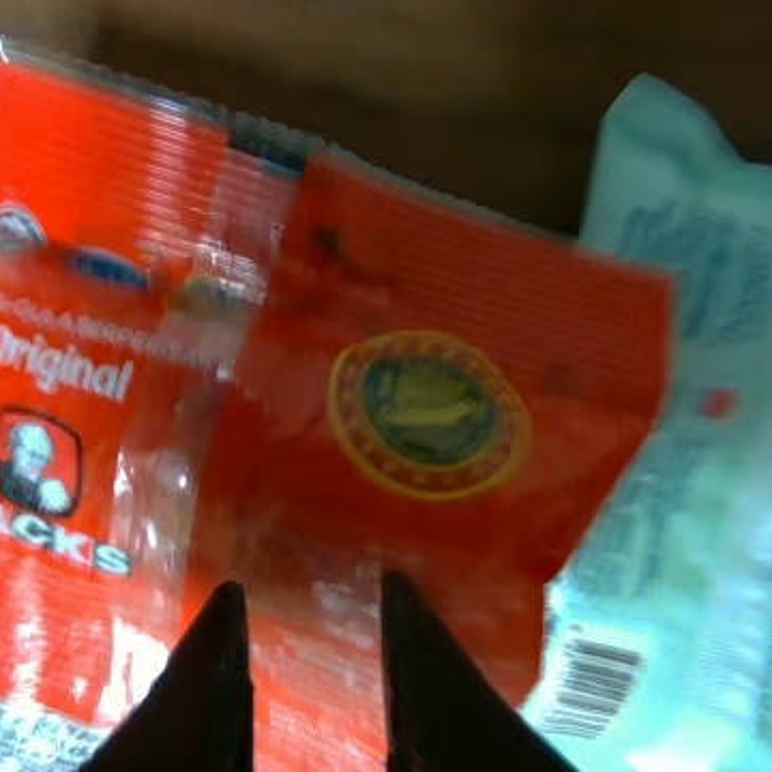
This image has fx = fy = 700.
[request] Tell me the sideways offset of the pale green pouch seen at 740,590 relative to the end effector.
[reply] Should be 0.079m to the right.
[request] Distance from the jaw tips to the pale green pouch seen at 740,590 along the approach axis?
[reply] 0.026m or so.
